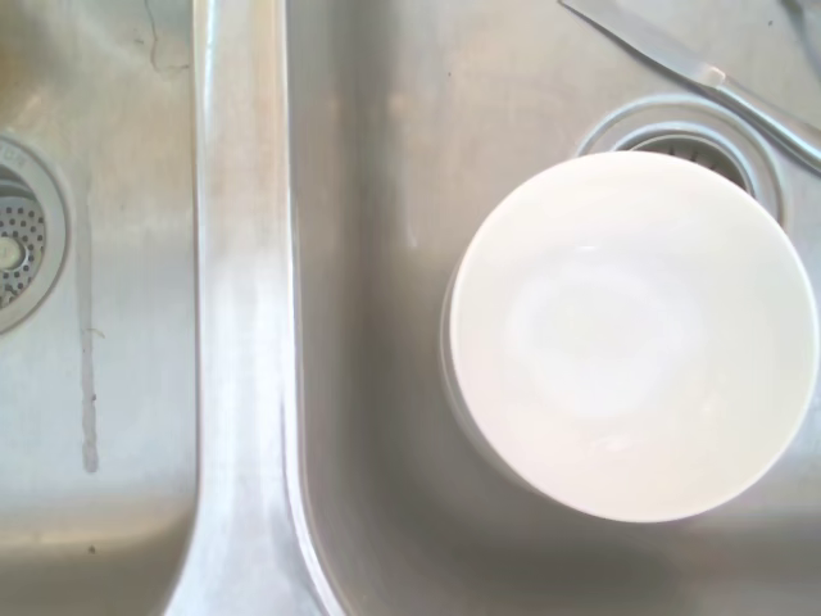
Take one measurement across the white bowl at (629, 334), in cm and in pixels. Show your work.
True size ≈ 14.9 cm
Opposite edges: (633, 152), (633, 521)
Size in the image = 521 − 152 = 369 px
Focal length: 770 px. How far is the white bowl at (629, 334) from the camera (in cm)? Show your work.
Distance from the camera = focal length × true size ÷ size in the image = 770 × 14.9 ÷ 369 = 31.1 cm
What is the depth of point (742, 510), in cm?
40.1
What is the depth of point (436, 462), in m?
0.405
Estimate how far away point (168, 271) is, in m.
0.409
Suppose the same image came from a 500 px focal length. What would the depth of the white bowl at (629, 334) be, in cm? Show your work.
Distance from the camera = focal length × true size ÷ size in the image = 500 × 14.9 ÷ 369 = 20.2 cm
